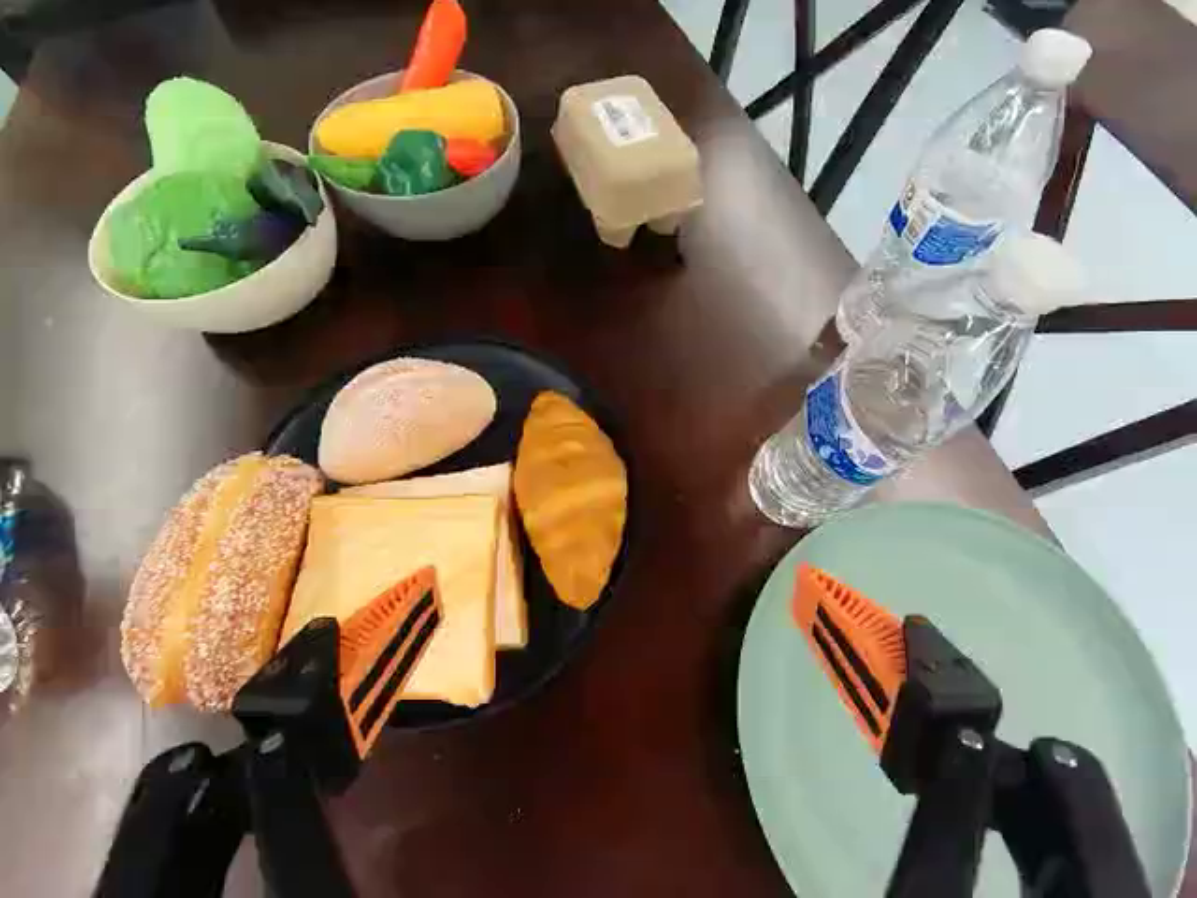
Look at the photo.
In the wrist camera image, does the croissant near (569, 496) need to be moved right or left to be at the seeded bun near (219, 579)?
Left

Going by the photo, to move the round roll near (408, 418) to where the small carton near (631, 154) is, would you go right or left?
Right

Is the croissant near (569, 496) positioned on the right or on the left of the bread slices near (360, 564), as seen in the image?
Right

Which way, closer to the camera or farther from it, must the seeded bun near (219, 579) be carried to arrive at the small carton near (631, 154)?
Farther

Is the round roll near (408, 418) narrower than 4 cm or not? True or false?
False

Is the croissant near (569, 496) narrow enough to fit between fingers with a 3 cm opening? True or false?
False

